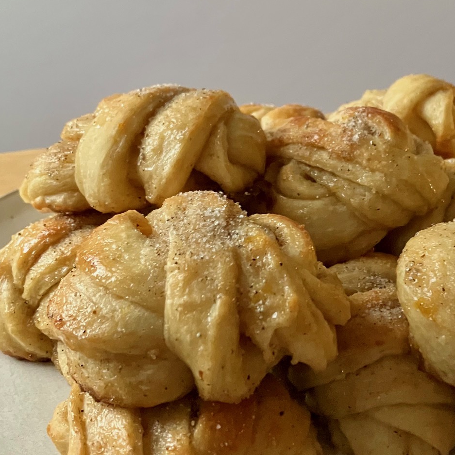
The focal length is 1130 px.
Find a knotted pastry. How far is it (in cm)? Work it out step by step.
Pixel: (198, 296)
Endpoints: (51, 296), (345, 296)
Apparent span = 345 - 51 = 294 px
Actual span ≈ 9.4 cm
Depth = focal length × actual span / apparent span = 1130 × 9.4 / 294 = 36.1 cm
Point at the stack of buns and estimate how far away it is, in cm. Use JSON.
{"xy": [289, 310], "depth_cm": 35.2}
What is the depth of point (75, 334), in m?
0.36
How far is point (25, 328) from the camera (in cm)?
43.3
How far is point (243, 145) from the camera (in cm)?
44.8
